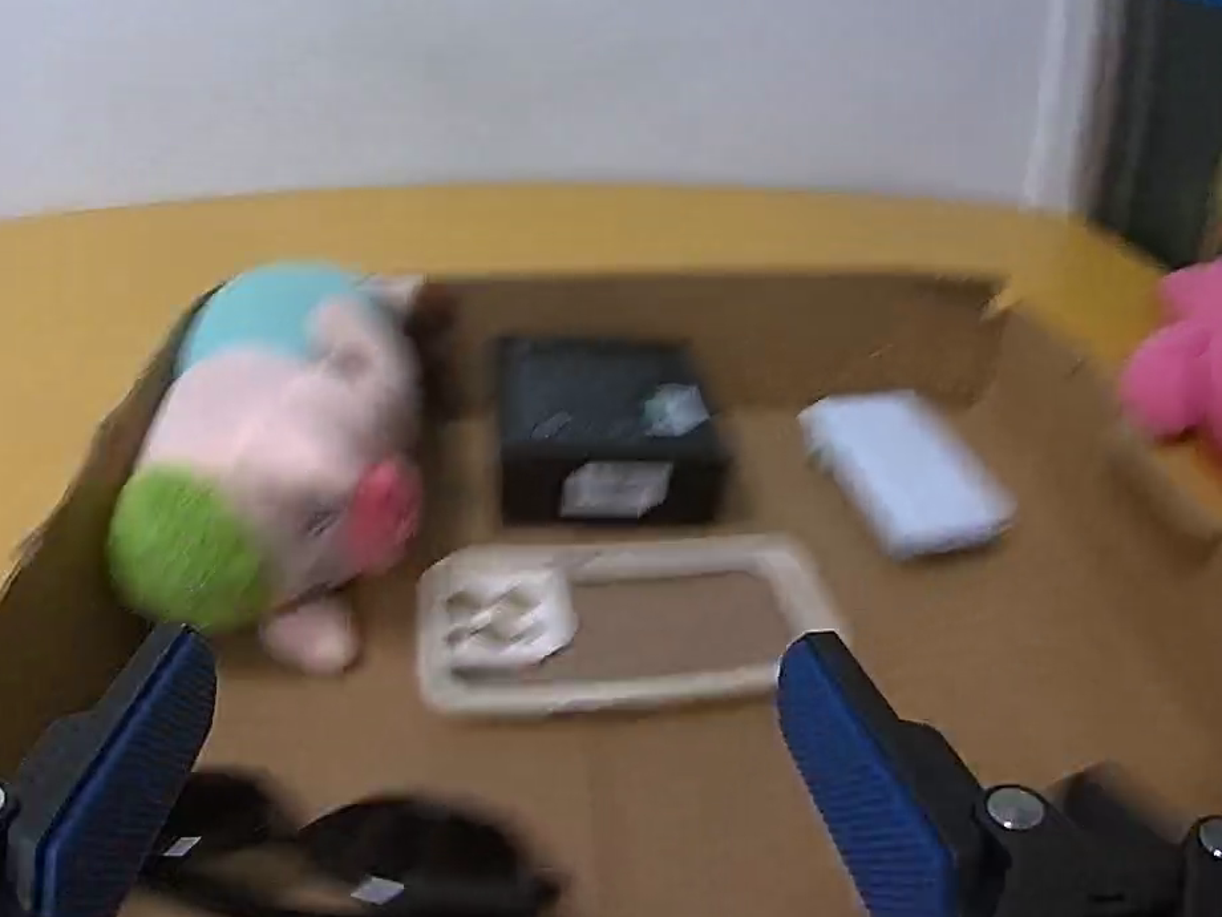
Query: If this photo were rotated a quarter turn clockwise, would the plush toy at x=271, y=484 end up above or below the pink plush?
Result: above
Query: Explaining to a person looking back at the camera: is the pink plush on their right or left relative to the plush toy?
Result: left
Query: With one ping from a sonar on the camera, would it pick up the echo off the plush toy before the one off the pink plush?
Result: yes
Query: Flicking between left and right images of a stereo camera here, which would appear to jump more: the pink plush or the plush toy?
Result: the plush toy
